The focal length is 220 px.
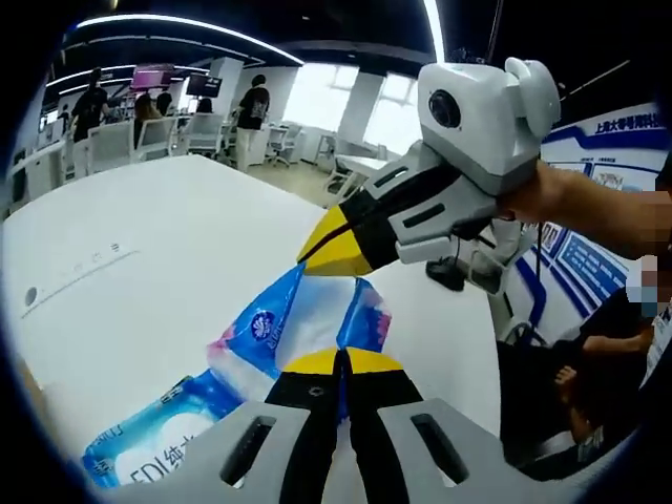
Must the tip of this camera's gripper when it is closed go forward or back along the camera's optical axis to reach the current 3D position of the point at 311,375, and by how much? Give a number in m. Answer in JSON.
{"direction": "back", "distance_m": 0.047}

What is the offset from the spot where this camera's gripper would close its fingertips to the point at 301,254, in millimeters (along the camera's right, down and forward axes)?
(-26, -47, 25)

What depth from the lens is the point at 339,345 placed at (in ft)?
0.41

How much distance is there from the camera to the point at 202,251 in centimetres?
28.8

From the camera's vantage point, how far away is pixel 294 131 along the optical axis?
415.8 centimetres

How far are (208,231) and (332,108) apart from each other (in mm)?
5100

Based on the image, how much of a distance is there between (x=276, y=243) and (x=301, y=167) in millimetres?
4422

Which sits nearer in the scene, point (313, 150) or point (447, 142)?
point (447, 142)

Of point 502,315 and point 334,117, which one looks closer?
point 502,315

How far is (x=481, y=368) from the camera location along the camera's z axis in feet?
0.81

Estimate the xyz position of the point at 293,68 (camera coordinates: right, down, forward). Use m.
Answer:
(-1.294, -4.649, 4.173)

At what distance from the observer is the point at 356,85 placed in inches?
155.08

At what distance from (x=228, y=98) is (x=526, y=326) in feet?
23.27

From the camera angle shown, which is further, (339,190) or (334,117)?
(334,117)

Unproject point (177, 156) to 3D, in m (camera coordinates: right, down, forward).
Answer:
(-0.683, -0.382, 0.663)

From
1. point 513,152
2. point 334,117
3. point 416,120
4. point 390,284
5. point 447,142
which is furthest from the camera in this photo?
point 334,117

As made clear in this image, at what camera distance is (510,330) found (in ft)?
2.20

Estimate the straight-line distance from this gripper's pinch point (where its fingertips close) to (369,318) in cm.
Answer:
2.3

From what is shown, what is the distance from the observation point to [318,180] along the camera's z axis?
151.34 inches

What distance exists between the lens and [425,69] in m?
0.09

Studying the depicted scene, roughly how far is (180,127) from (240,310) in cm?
340.3

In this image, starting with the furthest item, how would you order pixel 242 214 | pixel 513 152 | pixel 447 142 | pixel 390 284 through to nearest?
pixel 242 214
pixel 390 284
pixel 447 142
pixel 513 152

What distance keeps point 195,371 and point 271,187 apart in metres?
0.55

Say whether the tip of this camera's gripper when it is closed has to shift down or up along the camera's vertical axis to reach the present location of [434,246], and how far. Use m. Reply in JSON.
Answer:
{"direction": "up", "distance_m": 0.052}

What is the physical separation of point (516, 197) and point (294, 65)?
6.43 m

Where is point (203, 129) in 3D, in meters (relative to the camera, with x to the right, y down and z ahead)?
(-1.889, -1.614, 2.209)

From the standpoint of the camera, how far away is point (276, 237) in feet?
1.27
